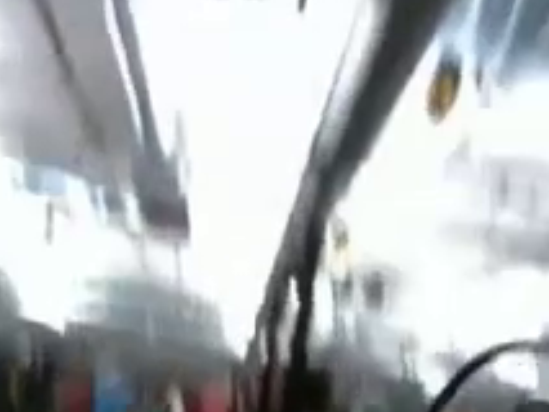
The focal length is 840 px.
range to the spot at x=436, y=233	14.0 ft
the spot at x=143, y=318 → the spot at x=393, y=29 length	10.7 ft
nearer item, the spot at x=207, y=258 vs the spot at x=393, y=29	the spot at x=393, y=29
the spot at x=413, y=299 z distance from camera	14.0 ft
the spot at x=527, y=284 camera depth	14.1 ft
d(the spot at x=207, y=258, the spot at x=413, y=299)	4.5 ft
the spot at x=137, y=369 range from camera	15.6 ft
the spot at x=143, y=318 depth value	16.0 ft
